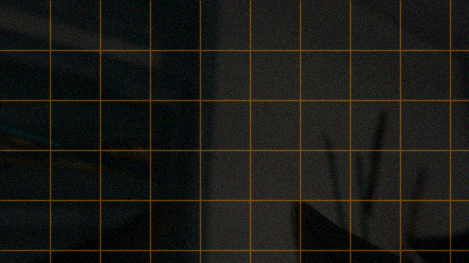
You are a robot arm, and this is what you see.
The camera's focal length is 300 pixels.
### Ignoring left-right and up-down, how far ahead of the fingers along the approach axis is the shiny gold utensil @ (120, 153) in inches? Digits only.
5.3

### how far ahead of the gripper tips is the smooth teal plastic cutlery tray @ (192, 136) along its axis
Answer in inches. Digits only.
4.8

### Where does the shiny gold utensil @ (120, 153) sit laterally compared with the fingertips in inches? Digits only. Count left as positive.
+4.9

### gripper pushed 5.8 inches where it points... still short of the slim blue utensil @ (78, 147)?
No

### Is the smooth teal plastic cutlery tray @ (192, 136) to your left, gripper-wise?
Yes

